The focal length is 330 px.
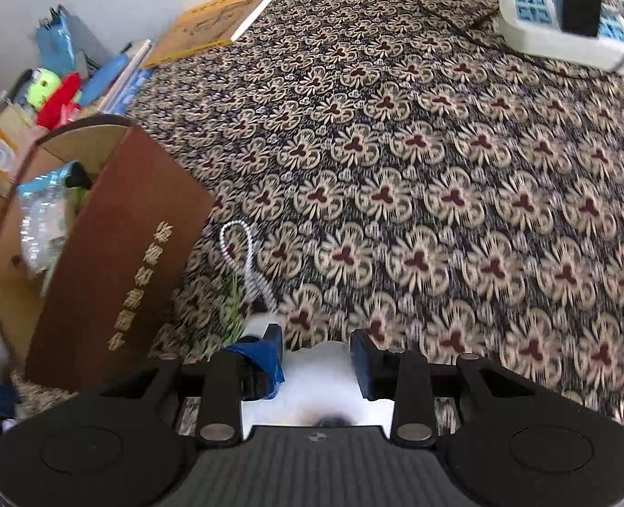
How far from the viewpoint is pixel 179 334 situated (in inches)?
9.50

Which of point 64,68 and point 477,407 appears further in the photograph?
point 64,68

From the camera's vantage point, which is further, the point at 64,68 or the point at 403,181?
the point at 64,68

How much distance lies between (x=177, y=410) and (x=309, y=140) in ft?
0.758

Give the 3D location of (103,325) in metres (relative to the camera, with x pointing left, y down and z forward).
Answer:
(0.144, 0.049, 0.195)

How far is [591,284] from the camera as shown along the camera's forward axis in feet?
0.473

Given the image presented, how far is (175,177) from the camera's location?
0.227 meters

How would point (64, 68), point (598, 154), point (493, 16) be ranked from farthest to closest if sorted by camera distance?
point (64, 68) > point (493, 16) > point (598, 154)

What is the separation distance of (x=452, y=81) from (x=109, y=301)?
307mm

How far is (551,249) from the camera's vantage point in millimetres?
162

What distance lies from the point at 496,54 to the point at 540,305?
8.62 inches

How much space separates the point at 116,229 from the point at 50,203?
216mm

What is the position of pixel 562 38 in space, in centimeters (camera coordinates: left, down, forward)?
(-20.8, -18.1, 17.6)

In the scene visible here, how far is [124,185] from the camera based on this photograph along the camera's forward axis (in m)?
0.190

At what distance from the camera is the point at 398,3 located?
29.6 centimetres

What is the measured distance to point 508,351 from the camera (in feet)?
0.507

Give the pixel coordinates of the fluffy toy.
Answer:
(314, 394)

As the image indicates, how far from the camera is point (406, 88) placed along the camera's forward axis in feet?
0.789
